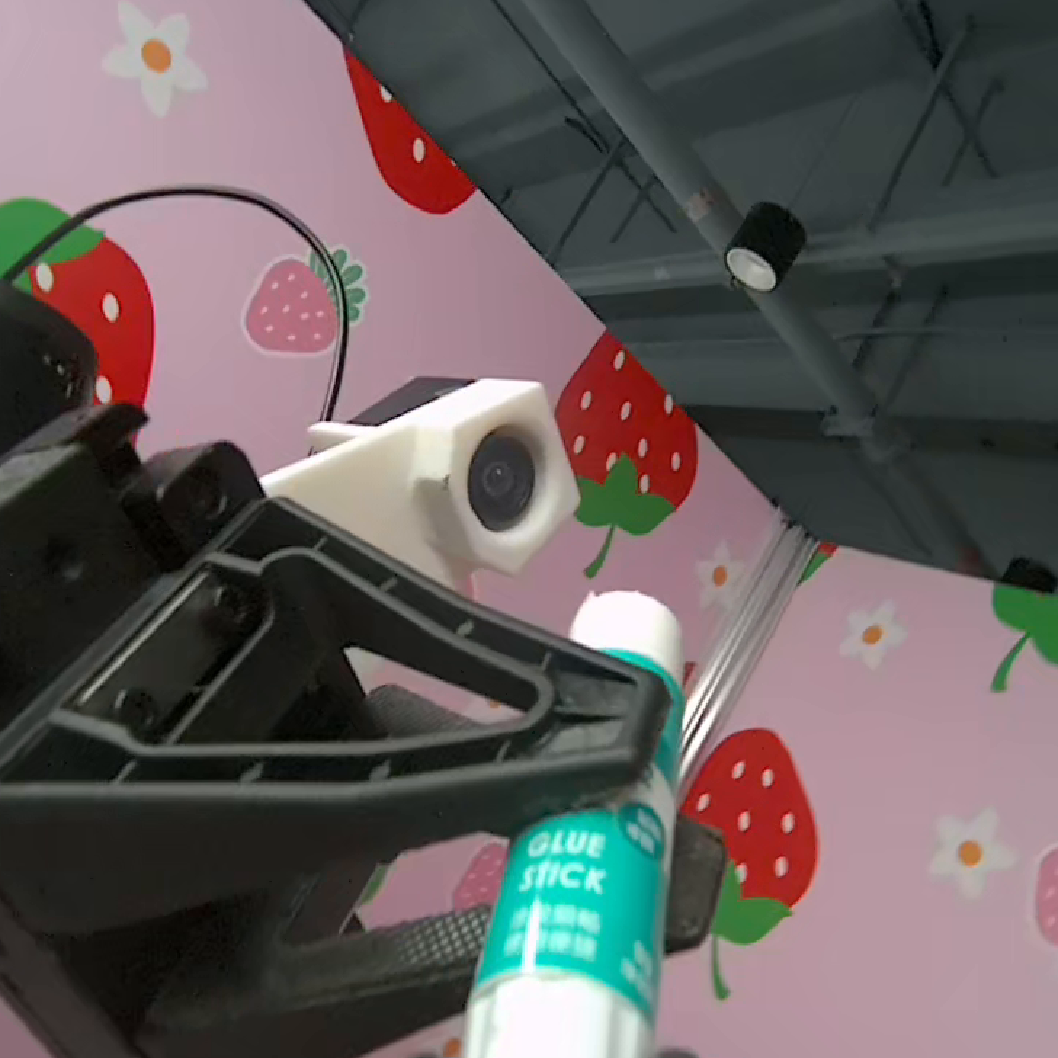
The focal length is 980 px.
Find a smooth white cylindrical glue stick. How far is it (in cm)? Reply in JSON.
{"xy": [564, 994], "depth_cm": 9.3}
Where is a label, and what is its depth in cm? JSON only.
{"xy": [583, 891], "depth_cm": 10.2}
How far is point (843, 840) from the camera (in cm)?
78.0
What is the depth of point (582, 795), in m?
0.111
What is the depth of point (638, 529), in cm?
86.7
